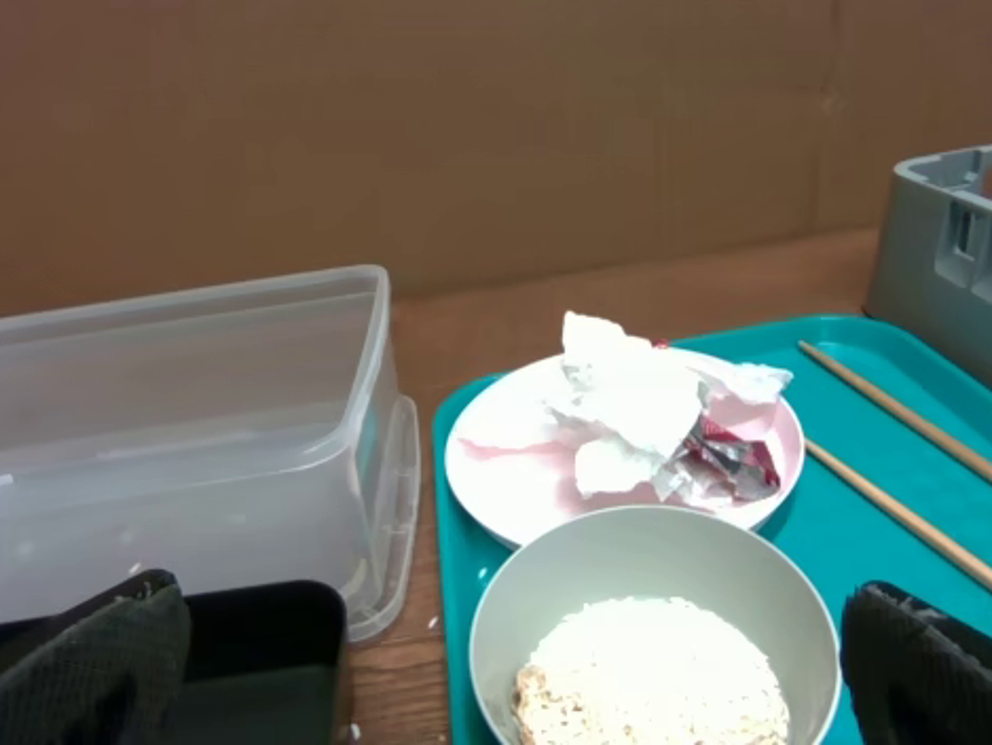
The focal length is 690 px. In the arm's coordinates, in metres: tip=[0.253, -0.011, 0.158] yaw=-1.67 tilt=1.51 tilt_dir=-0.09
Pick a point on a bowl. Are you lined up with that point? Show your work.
Bowl: pixel (527, 693)
Spot straight below the gripper: below the picture
Gap right in the picture ≈ -0.013 m
Gap up in the picture ≈ 0.090 m
Picture right, in the arm's axes = (cos(yaw), sin(yaw)) = (cos(-1.67), sin(-1.67)) = (-0.099, -0.995)
Picture up, in the arm's axes = (-sin(yaw), cos(yaw)) = (0.995, -0.099)
Move = gap right × picture right + gap up × picture up = -0.013 × (-0.099, -0.995) + 0.090 × (0.995, -0.099) = (0.091, 0.004) m
Goal = tip + move = (0.253, -0.011) + (0.091, 0.004) = (0.344, -0.007) m
Distance to move = √(0.091² + 0.004²) = 0.091 m
Lined up (within 0.02 m)? 0.091 ≥ 0.02, so no
